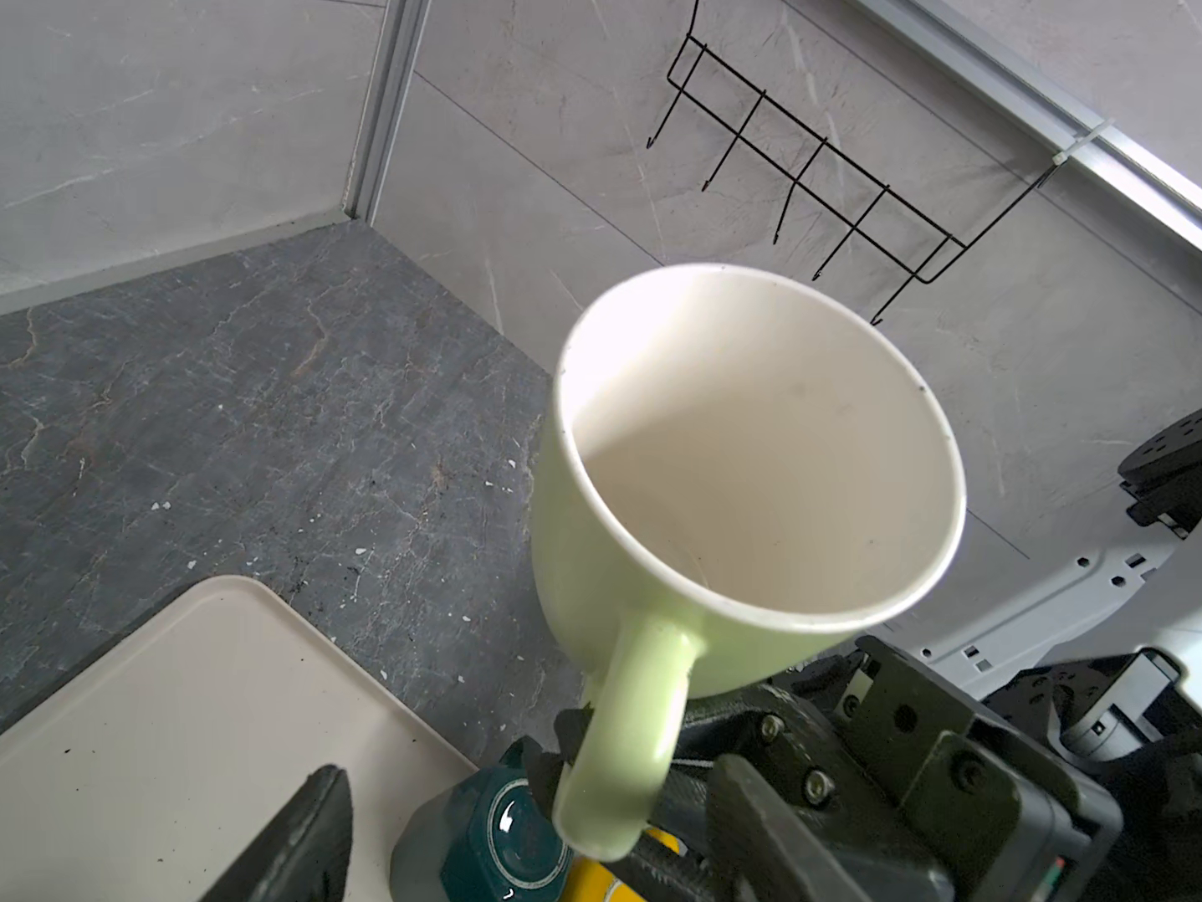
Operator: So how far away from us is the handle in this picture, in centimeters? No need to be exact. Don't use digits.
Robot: Nine centimetres
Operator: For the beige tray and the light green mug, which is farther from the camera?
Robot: The beige tray
